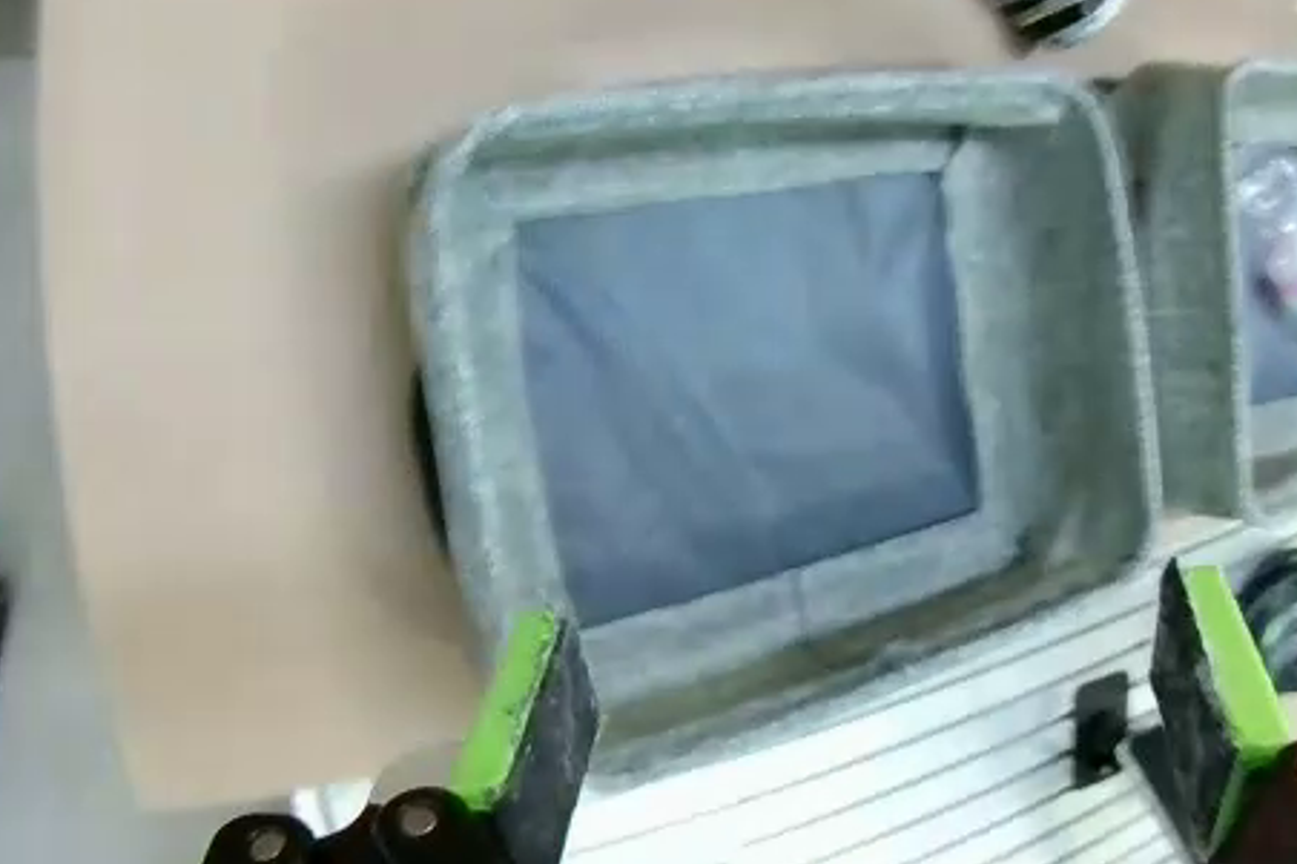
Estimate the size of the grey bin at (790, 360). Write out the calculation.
True size ≈ 22.5 cm
Opposite edges: (744, 77), (835, 714)
Size in the image = √((835 - 744)² + (714 - 77)²) = 643 px
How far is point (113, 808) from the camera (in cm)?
115.7
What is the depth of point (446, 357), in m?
0.308
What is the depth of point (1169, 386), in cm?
46.5
